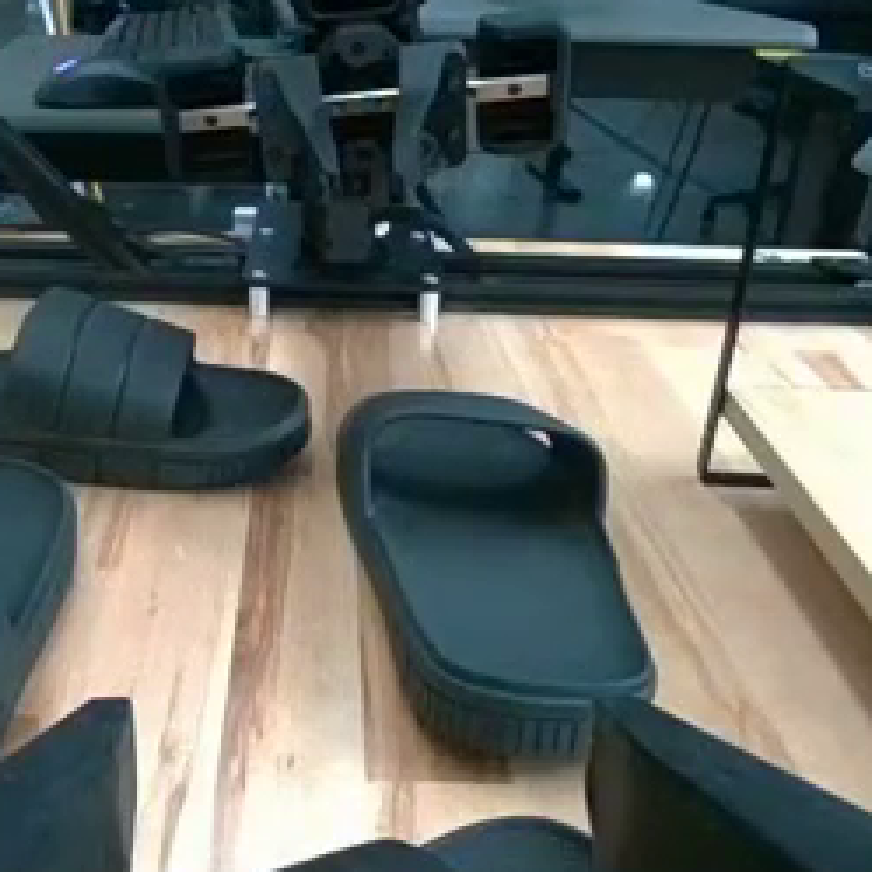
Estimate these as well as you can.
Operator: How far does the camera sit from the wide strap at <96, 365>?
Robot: About 49.3 cm
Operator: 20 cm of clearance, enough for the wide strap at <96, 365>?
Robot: Yes
